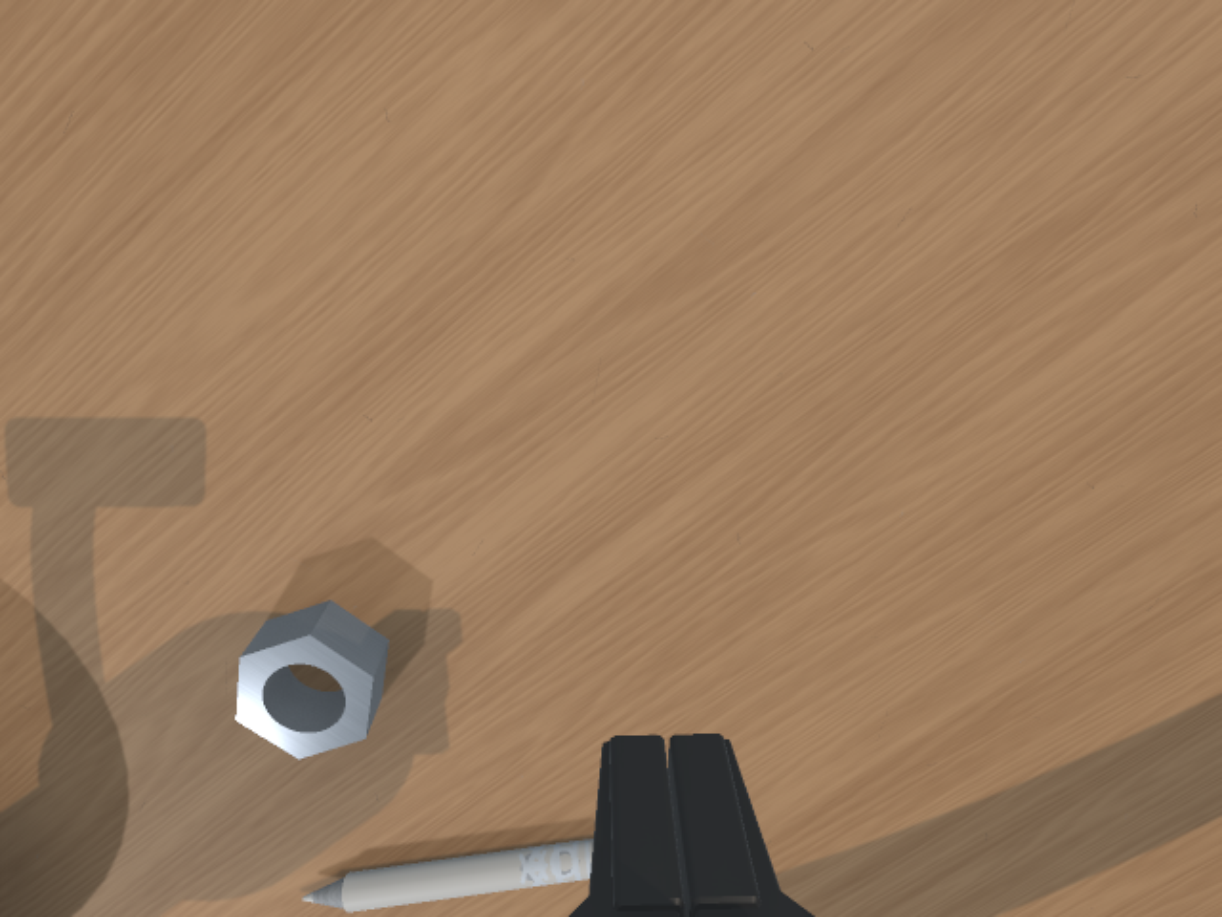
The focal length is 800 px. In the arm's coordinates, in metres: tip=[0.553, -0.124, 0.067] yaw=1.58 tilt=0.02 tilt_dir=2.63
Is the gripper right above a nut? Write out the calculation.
Nut: at (298, 703)
Spot straight below the gripper: (628, 493)
Offset right in the picture ≈ -0.104 m
Offset up in the picture ≈ -0.065 m
Picture right, in the arm's axes = (cos(yaw), sin(yaw)) = (cos(1.58), sin(1.58)) = (-0.009, 1.000)
Picture up, in the arm's axes = (-sin(yaw), cos(yaw)) = (-1.000, -0.009)
Move = offset right × picture right + offset up × picture up = -0.104 × (-0.009, 1.000) + (-0.065) × (-1.000, -0.009) = (0.066, -0.103) m
Goal = tip + move = (0.553, -0.124) + (0.066, -0.103) = (0.619, -0.227) m
Distance to move = √(0.066² + (-0.103)²) = 0.122 m
Lined up (within 0.02 m)? 0.122 ≥ 0.02, so no
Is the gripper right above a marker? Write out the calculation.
Marker: at (459, 877)
Spot straight below the gripper: (628, 493)
Offset right in the picture ≈ -0.059 m
Offset up in the picture ≈ -0.136 m
Picture right, in the arm's axes = (cos(yaw), sin(yaw)) = (cos(1.58), sin(1.58)) = (-0.009, 1.000)
Picture up, in the arm's axes = (-sin(yaw), cos(yaw)) = (-1.000, -0.009)
Move = offset right × picture right + offset up × picture up = -0.059 × (-0.009, 1.000) + (-0.136) × (-1.000, -0.009) = (0.137, -0.058) m
Goal = tip + move = (0.553, -0.124) + (0.137, -0.058) = (0.690, -0.182) m
Distance to move = √(0.137² + (-0.058)²) = 0.149 m
Lined up (within 0.02 m)? 0.149 ≥ 0.02, so no
